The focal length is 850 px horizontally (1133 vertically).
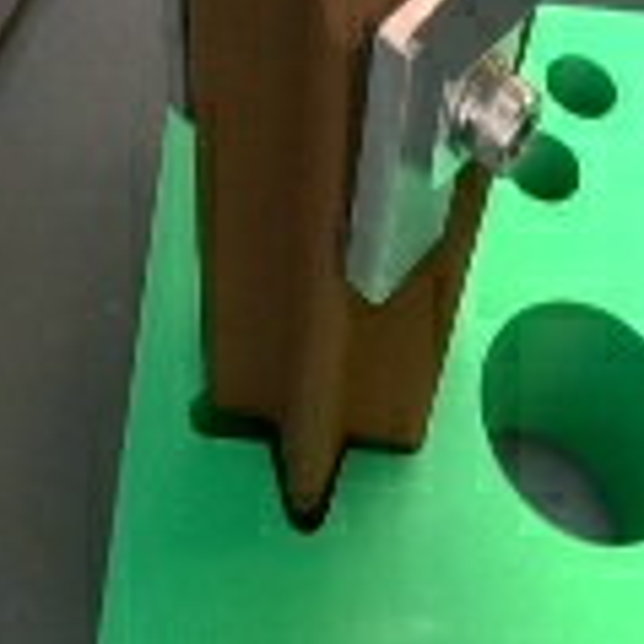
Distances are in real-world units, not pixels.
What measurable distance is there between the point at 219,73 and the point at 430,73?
0.135 ft

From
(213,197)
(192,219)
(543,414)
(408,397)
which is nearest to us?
(213,197)

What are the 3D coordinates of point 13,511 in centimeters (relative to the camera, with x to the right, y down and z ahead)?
(-9.0, 4.1, 23.9)

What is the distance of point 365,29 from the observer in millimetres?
126

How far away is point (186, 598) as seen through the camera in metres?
0.182

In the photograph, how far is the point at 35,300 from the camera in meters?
0.274

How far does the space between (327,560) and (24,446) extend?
11.0 centimetres

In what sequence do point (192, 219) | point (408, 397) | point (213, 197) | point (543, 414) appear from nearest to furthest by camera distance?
point (213, 197), point (408, 397), point (192, 219), point (543, 414)

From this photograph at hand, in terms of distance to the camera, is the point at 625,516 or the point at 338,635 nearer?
the point at 338,635

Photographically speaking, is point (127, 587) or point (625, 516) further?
point (625, 516)

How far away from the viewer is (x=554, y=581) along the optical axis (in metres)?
0.193

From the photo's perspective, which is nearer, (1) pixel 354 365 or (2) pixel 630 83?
(1) pixel 354 365

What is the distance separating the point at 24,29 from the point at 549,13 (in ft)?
0.658

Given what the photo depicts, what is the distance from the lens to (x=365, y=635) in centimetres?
18.3

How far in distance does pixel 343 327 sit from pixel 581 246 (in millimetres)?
102

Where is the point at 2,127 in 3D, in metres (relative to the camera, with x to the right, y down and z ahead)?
(-0.120, -0.055, 0.308)

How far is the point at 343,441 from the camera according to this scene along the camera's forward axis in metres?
0.196

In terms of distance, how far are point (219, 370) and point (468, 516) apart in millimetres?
63

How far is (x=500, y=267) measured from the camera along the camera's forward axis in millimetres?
232

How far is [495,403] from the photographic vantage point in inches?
9.59

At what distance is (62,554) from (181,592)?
2.68 inches

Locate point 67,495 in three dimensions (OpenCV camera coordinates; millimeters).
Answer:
(-75, 38, 244)

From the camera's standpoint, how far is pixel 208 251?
0.557ft
